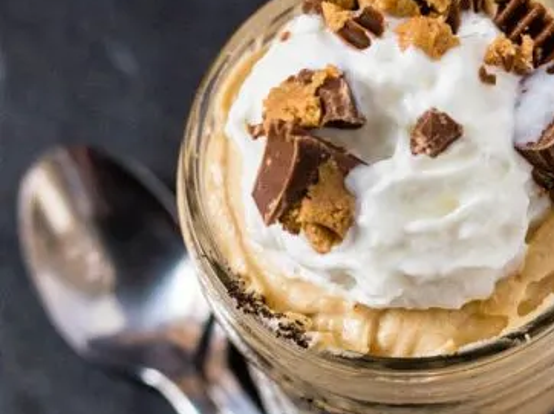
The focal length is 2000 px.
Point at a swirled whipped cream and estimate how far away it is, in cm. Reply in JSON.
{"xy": [404, 187], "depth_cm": 31.7}
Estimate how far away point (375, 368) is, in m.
0.323
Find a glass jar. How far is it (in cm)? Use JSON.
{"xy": [435, 397], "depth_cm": 33.1}
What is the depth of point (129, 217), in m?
0.429
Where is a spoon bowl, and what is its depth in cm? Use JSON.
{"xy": [110, 260], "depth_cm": 42.8}
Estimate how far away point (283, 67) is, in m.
0.330
